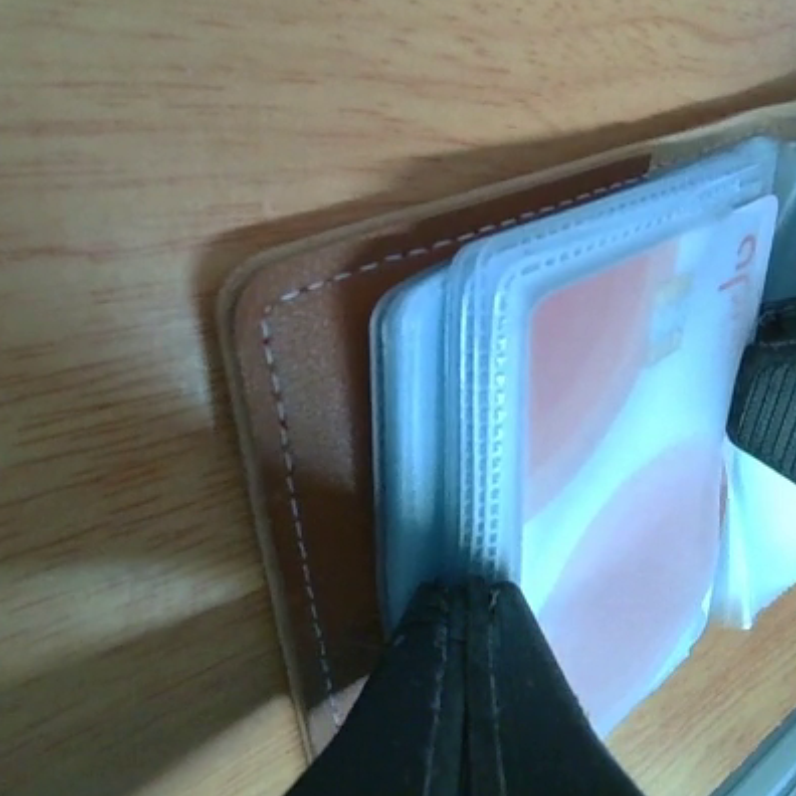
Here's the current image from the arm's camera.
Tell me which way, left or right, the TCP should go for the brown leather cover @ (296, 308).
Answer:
Pretty sure it's left.
